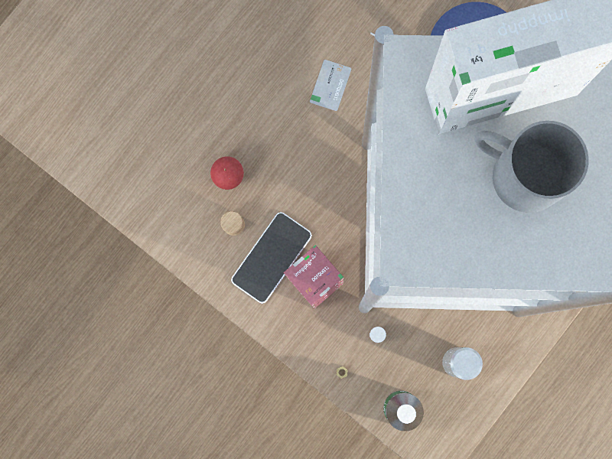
> In terms of distance to the camera, which is greater: the mug at pixel column 536, row 164 or the phone at pixel column 271, row 257?
the phone
> What distance is the box at pixel column 518, row 60 from the camera at? (Unit: cm)
94 centimeters
> What's the z-distance of the point at column 289, row 353 from the camera? (Unit: cm)
178 centimeters
> Is distance camera to the point at column 553, row 76 smaller than 200 centimeters? Write 1 for yes and 0 for no.
1
> What distance is the point at column 577, row 209 from the camera at? (Unit: cm)
114 centimeters
> The point at column 246, row 206 — depth? (Unit: cm)
181 centimeters
